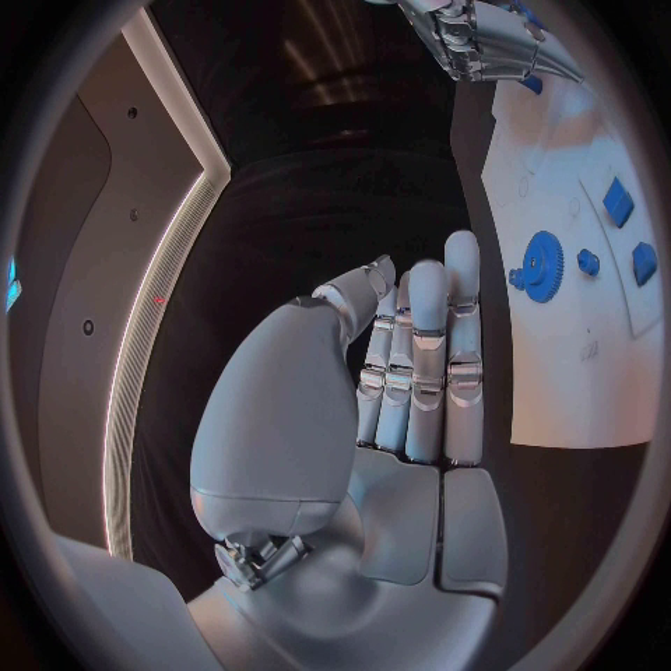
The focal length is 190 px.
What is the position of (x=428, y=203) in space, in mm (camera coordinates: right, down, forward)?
(409, -491, 732)

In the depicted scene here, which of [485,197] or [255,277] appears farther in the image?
[255,277]

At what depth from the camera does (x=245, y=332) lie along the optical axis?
2.464ft

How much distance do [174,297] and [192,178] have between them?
688 mm

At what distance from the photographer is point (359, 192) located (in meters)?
0.81

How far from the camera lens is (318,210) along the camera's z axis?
2.738 feet

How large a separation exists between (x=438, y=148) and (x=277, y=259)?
100.1 cm

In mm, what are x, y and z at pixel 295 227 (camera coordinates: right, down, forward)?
(-202, -421, 835)

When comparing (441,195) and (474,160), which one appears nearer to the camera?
(474,160)

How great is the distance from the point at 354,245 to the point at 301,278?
0.24m

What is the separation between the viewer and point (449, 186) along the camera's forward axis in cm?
73.3

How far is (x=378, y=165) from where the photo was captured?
83.4 centimetres

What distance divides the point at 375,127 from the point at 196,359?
135.0cm

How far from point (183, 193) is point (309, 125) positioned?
902mm

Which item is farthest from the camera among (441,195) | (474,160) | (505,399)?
(441,195)

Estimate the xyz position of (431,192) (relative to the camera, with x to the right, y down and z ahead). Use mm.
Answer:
(439, -554, 743)

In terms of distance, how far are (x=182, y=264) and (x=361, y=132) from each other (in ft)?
4.16

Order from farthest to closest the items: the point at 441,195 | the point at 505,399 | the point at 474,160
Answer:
the point at 441,195 → the point at 474,160 → the point at 505,399

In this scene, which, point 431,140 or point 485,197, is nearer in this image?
point 485,197

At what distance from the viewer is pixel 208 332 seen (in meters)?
0.80

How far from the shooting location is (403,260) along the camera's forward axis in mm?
689

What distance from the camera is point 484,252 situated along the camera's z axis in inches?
11.62

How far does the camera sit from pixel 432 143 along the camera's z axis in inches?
30.24
